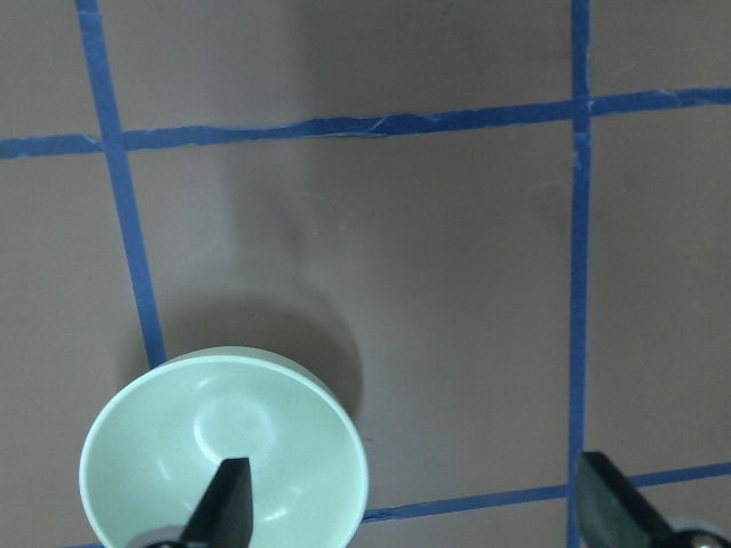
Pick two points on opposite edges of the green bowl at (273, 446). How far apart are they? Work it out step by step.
True size ≈ 13.4 cm
Edge pixels: (82, 447), (363, 447)
Apparent size = 363 - 82 = 281 px
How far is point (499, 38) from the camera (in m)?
0.269
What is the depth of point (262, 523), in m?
0.307
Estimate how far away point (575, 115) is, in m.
0.283
